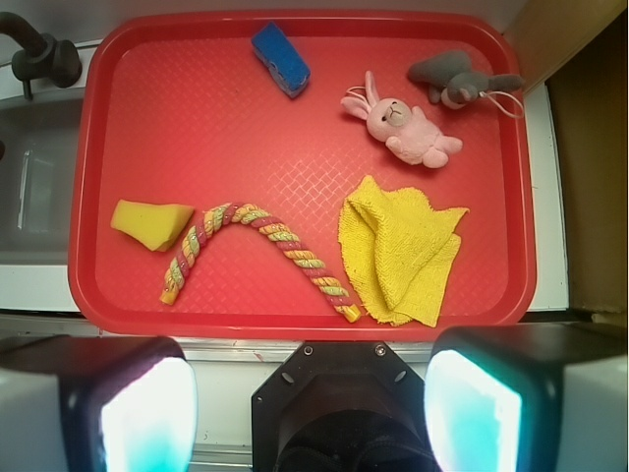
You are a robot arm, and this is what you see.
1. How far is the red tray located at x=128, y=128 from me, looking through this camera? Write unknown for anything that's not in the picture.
Around 31.1 cm.
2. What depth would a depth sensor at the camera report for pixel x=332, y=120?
Maybe 31.0 cm.
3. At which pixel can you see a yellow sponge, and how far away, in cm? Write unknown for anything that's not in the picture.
x=150, y=223, 29.1 cm
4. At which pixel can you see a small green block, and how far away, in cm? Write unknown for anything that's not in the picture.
unknown
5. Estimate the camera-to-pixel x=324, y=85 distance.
About 31.3 cm from the camera.
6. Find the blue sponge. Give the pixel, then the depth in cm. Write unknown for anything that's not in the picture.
x=280, y=57, 30.0 cm
